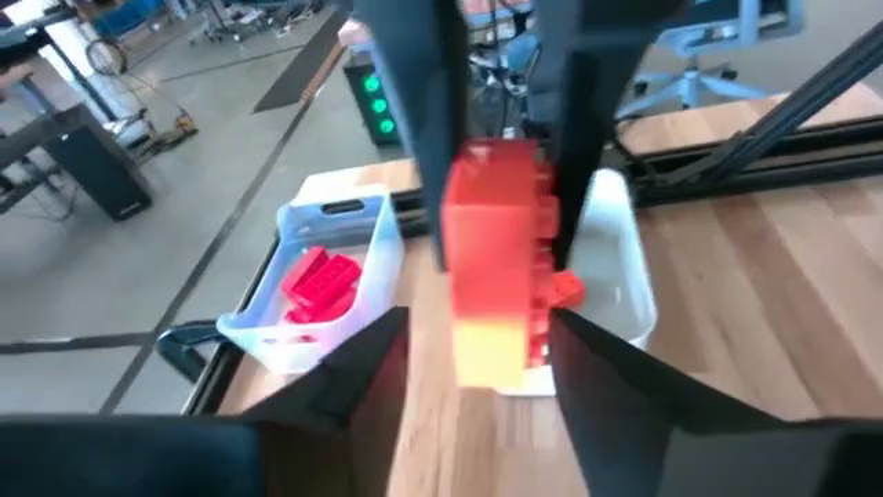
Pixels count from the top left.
the red block at (313, 260) depth along approach from the gripper tips (inches)	14.9
the red block at (313, 260) lateral side vs the fingertips	left
